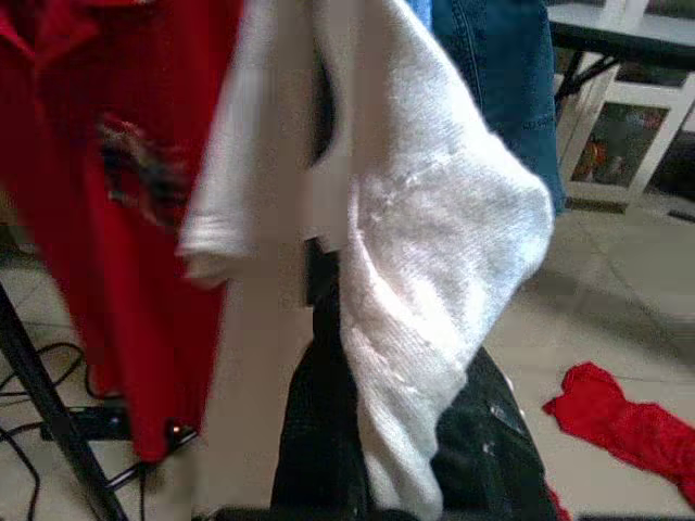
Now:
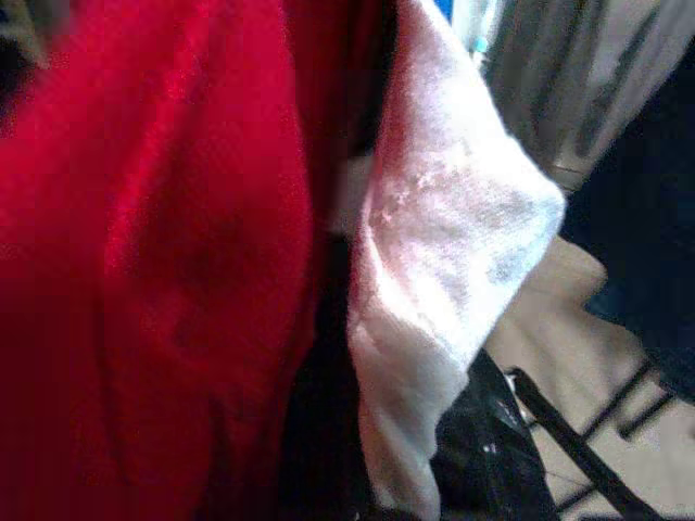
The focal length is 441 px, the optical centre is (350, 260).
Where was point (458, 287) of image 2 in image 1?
moved
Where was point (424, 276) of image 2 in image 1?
moved
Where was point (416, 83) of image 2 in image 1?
moved
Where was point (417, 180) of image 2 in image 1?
moved
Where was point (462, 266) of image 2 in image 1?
moved
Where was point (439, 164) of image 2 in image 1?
moved
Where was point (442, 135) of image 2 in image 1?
moved
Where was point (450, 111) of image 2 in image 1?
moved
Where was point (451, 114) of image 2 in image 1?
moved
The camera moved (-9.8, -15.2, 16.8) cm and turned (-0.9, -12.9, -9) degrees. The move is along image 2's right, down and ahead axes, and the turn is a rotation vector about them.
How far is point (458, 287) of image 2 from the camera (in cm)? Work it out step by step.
In image 1: it moved, so can't triangulate
Depth by eye ≈ 5.5 cm
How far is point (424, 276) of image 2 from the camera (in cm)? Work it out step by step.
In image 1: it moved, so can't triangulate
Depth by eye ≈ 5.6 cm
